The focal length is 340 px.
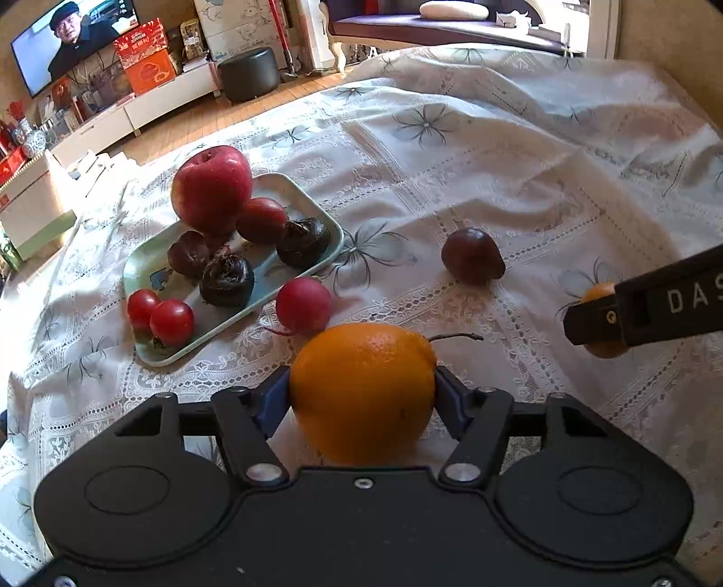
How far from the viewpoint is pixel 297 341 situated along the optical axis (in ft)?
0.689

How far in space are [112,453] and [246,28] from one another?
9.205 feet

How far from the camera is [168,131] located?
1.797 metres

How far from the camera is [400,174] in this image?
28.7cm

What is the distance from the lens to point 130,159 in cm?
91.1

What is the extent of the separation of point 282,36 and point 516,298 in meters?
2.459

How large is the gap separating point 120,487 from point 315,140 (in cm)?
37.7

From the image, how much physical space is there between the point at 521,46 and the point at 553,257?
1084 millimetres

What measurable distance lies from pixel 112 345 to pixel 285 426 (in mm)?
175

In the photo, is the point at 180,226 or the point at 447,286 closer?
the point at 447,286

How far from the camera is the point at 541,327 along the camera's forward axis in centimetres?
18.1

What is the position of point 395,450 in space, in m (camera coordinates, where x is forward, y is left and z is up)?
(0.124, -0.012, -0.062)

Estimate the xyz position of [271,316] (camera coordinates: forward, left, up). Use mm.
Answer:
(223, 64, -15)

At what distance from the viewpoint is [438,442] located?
156mm

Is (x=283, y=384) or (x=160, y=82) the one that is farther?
(x=160, y=82)

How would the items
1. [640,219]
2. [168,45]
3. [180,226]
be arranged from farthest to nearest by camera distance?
[168,45]
[180,226]
[640,219]

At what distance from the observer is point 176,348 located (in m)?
0.211

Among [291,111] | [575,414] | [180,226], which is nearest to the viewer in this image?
[575,414]

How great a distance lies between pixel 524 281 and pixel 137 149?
2480 millimetres

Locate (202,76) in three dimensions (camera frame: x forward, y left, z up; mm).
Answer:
(1862, 1185, 1595)

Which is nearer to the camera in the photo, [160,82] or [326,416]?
[326,416]

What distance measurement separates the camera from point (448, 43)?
1.042m

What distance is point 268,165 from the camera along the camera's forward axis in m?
0.335
